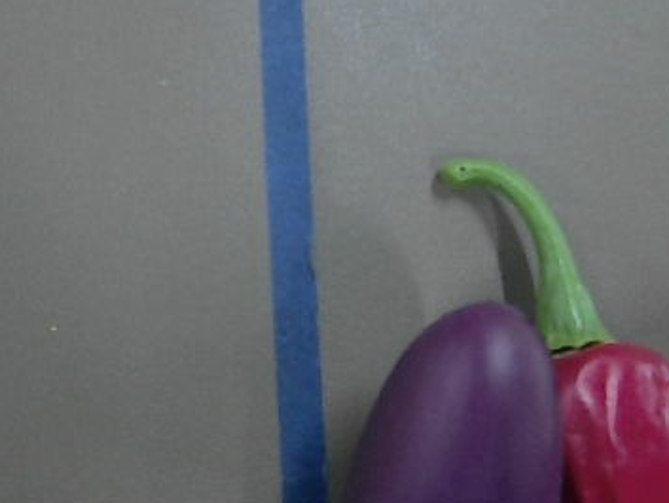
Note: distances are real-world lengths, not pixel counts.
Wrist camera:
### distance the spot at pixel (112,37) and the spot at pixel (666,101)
0.134 m

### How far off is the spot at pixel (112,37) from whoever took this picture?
0.190 m

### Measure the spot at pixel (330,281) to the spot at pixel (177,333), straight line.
0.035 m

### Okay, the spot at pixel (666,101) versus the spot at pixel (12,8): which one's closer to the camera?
the spot at pixel (12,8)

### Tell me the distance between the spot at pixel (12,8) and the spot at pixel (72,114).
0.026 m

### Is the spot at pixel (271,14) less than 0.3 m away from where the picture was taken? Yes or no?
yes

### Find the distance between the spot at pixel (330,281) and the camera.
0.194 m

